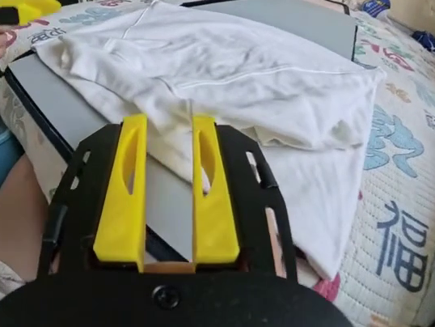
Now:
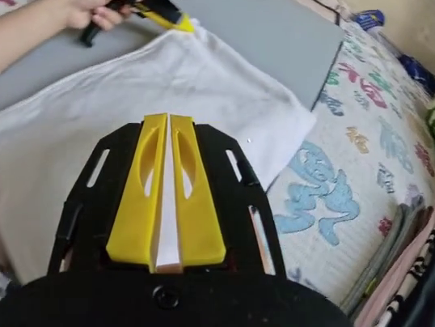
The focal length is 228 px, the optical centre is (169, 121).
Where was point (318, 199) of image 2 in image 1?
[384, 139]
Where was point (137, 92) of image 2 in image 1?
[192, 59]
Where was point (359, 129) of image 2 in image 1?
[396, 85]
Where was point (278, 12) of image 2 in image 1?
[291, 11]
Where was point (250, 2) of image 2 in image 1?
[263, 5]
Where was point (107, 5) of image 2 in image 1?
moved
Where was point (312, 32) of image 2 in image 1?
[328, 20]
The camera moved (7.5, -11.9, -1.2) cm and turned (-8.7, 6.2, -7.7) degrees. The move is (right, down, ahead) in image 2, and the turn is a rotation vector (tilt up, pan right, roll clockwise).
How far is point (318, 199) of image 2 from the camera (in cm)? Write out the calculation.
Same point in image 1: (384, 139)
Lens distortion: too large to triangulate
Depth by eye ≈ 38.1 cm
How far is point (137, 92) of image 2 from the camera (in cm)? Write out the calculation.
Same point in image 1: (192, 59)
Lens distortion: small
With the camera's turn undone = (192, 59) rotated by (8.7, -6.2, 7.7) degrees = (179, 23)
Parallax in y = 23 - 92 = -69 px
Pixels from centre = 23 - 121 = -98 px
Depth = (focal length × move down - pixels from centre × move ahead) / parallax = (228 × (-11.9) - (-98) × (-1.2)) / (-69) = (-2713.2 - 117.6) / (-69) = -2830.8 / (-69) = 41.0 cm
